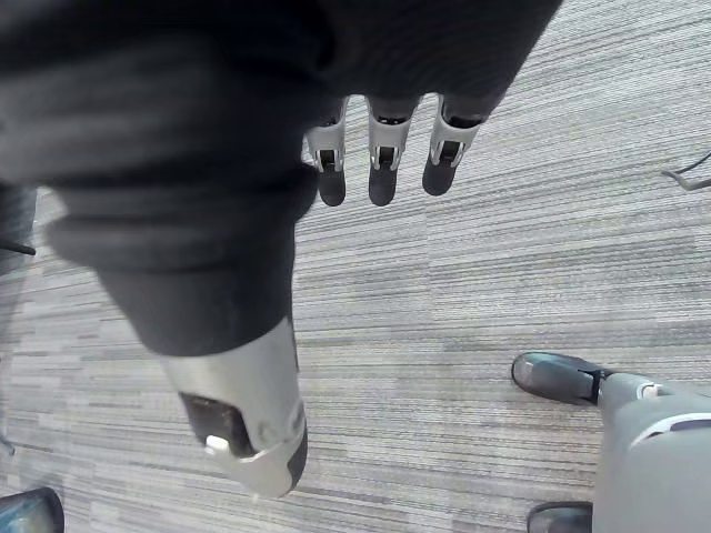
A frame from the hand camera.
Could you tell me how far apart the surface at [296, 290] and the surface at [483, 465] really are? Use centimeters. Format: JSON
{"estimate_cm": 47.9}
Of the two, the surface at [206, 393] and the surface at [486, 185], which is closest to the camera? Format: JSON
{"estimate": "surface at [206, 393]"}
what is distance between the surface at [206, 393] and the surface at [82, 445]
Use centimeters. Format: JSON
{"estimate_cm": 129.0}
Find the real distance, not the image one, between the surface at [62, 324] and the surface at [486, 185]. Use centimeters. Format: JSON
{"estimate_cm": 138.8}
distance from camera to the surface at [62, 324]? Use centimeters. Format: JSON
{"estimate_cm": 115.7}
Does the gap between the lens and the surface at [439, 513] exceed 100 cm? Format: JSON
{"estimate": false}
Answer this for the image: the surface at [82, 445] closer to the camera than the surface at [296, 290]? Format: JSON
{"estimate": false}
